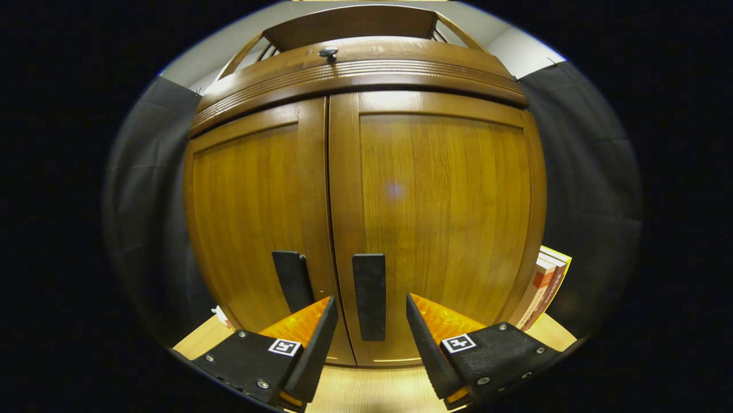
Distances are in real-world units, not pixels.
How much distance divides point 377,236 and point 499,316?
0.922 feet

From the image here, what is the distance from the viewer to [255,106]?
0.165 m

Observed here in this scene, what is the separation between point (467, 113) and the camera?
6.06 inches

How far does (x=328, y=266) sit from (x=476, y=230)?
171 millimetres

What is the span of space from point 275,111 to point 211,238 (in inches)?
9.11

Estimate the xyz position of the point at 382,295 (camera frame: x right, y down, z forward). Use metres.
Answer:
(0.016, 0.107, 0.185)

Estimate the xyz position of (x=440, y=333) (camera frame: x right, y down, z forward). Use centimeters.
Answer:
(3.9, 7.5, 7.3)

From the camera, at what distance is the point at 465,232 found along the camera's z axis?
0.179 m

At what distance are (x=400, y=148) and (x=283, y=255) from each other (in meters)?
0.179

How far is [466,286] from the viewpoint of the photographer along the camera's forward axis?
0.632 feet

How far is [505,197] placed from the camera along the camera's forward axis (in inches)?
6.63

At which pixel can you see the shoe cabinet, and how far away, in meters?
(366,74), 0.153 meters

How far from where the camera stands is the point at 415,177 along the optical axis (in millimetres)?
172

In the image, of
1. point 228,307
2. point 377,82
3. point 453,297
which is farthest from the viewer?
point 228,307

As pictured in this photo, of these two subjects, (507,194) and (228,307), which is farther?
(228,307)

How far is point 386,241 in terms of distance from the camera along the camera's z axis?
7.30 inches

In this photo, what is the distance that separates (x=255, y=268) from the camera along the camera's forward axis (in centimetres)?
20.8
